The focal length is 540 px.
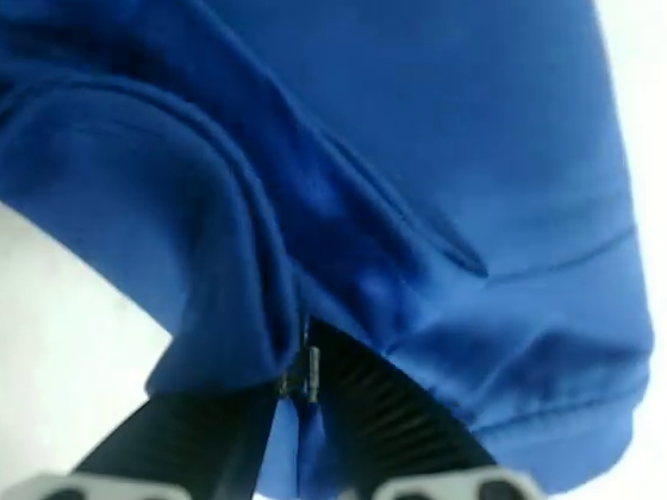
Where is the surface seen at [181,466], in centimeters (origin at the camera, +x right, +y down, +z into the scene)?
(-2.3, 3.3, 8.2)

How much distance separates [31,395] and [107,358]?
3.5 centimetres

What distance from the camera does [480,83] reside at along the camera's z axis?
107 mm

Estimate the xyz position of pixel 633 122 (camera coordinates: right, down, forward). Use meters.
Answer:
(0.065, -0.028, 0.118)

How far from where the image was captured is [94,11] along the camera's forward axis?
11.2 cm

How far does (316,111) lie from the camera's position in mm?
114

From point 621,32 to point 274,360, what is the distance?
0.099m

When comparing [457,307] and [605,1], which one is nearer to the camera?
[605,1]

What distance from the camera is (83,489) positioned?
7.3 cm

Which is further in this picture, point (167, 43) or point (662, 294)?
point (662, 294)

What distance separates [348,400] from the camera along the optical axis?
0.100m

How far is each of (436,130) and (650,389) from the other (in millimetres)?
102

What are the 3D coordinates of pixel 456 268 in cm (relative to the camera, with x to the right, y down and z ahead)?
(2.9, 0.4, 12.5)

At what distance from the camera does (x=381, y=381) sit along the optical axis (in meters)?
0.104

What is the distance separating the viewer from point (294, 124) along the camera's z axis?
0.115 metres

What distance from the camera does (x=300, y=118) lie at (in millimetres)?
114

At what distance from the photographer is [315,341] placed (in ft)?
0.395

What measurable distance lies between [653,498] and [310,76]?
0.566ft

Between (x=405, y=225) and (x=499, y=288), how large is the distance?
0.028 meters

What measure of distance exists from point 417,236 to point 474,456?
52 mm

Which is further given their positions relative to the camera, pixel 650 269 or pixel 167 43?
pixel 650 269
